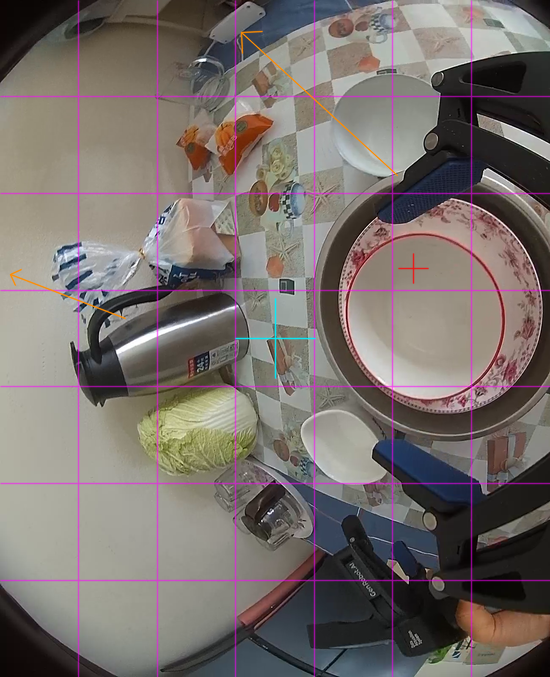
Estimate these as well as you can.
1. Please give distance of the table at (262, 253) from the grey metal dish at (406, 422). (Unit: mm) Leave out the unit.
279
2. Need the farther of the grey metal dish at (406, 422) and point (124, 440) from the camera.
point (124, 440)
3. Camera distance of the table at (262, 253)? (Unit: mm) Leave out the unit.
348
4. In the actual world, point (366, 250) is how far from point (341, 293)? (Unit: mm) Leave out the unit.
46
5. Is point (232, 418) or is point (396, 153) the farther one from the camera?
point (232, 418)
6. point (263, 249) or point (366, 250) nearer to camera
point (366, 250)
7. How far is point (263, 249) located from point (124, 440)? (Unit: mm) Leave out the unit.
434
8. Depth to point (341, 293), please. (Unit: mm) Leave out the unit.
233
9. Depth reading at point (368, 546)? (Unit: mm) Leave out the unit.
160
